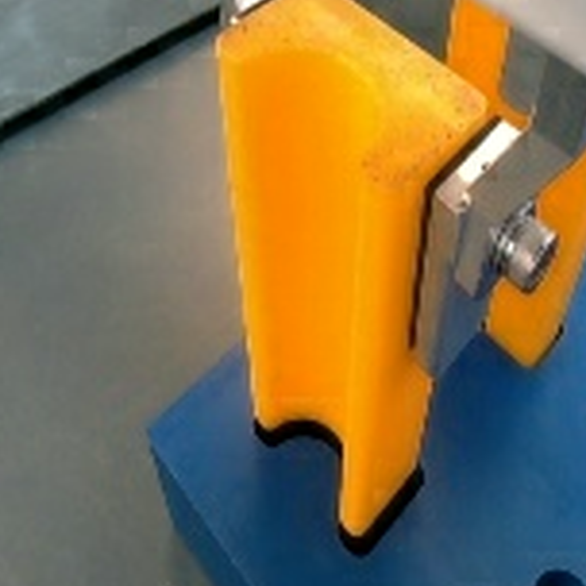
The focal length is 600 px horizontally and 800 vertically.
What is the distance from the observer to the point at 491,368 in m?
0.20

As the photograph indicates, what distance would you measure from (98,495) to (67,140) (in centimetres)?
17.7

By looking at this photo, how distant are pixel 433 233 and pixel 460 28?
0.08m

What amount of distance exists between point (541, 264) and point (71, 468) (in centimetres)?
20.2

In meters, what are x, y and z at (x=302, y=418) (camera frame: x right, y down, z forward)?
(0.003, 0.030, 0.187)

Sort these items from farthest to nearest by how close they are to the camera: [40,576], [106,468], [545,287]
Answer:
1. [106,468]
2. [40,576]
3. [545,287]

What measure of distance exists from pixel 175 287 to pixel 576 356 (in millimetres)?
181

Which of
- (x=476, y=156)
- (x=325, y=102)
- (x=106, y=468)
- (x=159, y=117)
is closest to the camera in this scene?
(x=476, y=156)

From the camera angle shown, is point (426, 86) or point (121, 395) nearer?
point (426, 86)

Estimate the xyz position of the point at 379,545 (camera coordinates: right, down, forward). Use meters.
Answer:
(0.026, 0.056, 0.172)

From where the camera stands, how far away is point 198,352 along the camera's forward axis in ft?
0.90

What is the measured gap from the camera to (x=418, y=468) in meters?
0.18

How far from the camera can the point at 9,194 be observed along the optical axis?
0.33 meters

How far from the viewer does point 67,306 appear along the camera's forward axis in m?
0.29

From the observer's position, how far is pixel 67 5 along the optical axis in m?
0.37

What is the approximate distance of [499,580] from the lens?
16.5cm

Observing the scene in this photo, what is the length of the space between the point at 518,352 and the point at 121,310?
0.18 meters

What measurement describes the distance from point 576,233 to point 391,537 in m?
0.09

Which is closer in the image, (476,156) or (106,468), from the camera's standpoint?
(476,156)

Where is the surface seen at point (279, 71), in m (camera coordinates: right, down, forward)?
(-0.003, -0.035, 0.132)

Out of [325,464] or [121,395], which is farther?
[121,395]

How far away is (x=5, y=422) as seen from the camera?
0.26 metres

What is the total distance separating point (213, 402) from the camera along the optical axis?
0.654ft
